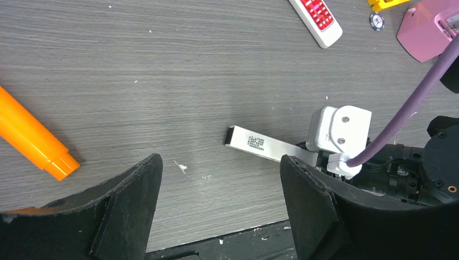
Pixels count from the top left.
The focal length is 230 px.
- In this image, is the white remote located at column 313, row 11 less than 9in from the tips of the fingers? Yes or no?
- No.
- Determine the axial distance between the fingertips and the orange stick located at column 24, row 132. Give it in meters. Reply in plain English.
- Counting only the direction the gripper points, the orange stick located at column 24, row 132 is ahead of the jaw tips by 0.067m.
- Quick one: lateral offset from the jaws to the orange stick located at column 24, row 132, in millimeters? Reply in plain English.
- I need to move sideways to line up with the orange stick located at column 24, row 132, and the move is 203mm left.
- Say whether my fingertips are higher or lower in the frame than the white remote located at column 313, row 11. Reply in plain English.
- The fingertips are lower in the frame.
